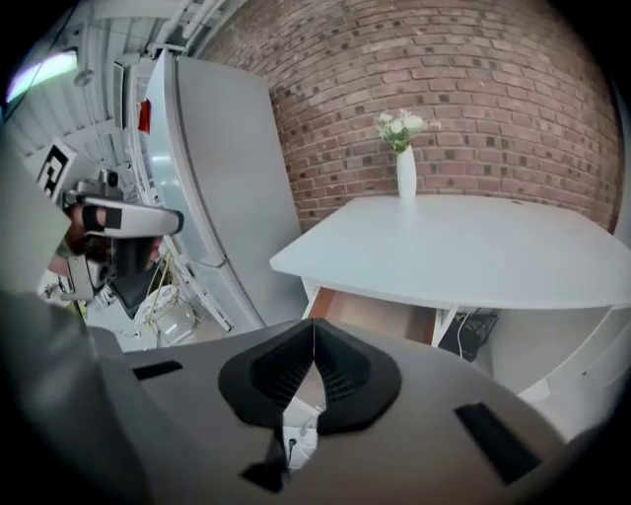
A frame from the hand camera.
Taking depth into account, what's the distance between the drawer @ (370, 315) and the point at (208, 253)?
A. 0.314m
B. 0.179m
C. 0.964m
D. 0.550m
D.
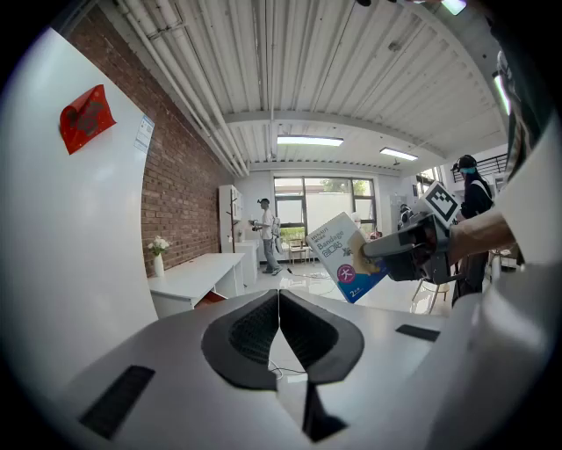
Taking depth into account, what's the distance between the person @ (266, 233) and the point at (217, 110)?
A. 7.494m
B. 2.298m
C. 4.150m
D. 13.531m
B.
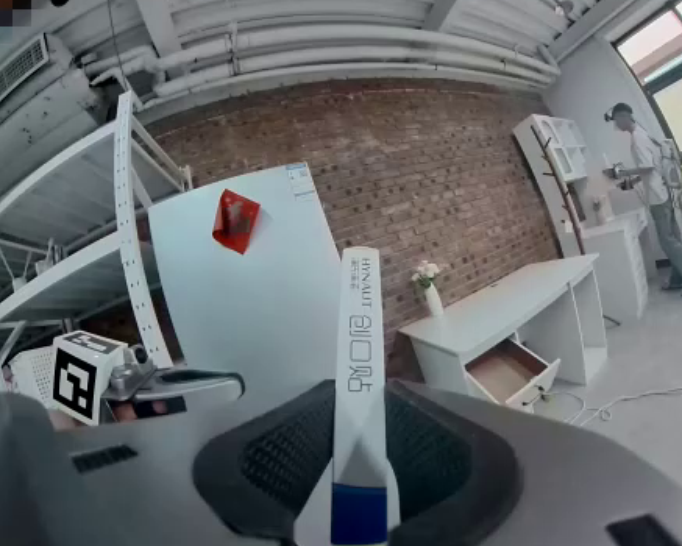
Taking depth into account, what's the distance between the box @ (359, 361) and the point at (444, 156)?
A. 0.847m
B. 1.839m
B.
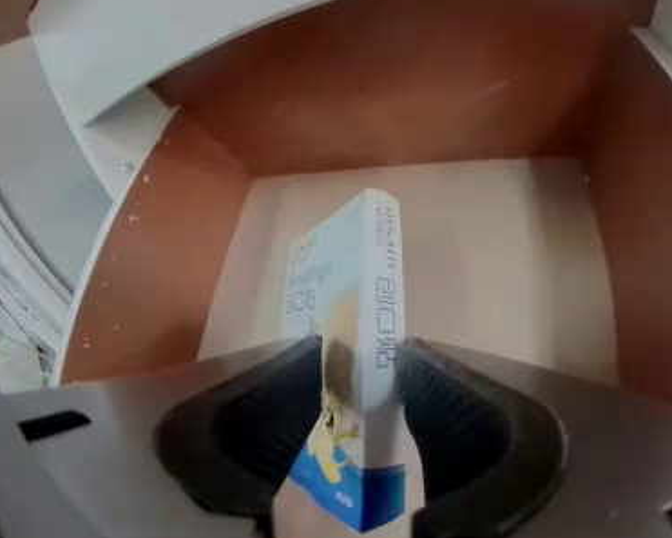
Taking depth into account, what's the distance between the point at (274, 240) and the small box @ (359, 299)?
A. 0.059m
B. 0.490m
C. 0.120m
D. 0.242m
C.
